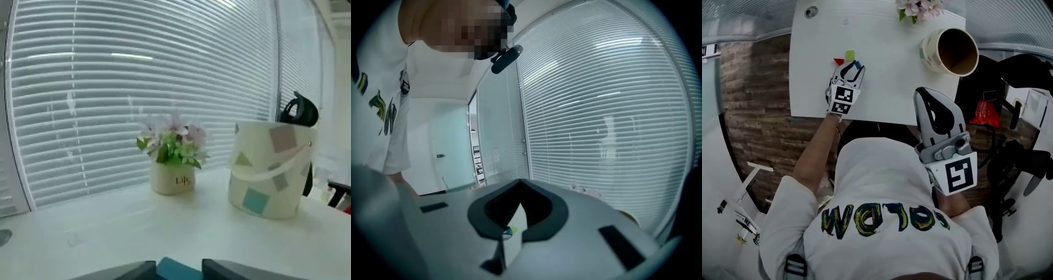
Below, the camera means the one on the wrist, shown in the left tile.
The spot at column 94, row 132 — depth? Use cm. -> 39.1 cm.
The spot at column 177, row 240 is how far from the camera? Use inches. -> 8.6 in.
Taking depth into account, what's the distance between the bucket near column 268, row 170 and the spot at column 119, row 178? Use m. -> 0.368 m.
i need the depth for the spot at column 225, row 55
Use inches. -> 24.1 in.
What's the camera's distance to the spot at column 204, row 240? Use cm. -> 21.7 cm.
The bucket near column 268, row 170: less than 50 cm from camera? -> Yes.
